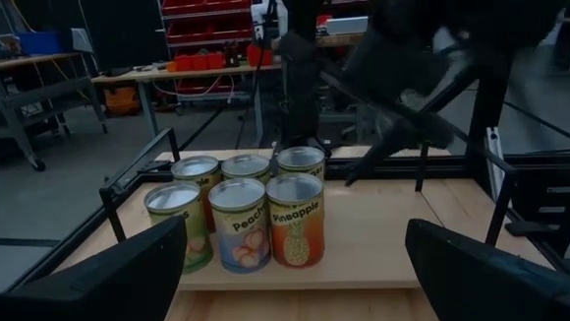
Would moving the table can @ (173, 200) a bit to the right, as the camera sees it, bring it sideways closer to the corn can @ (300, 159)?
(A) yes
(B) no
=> (A)
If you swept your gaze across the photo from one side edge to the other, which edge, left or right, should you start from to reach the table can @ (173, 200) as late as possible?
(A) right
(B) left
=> (A)
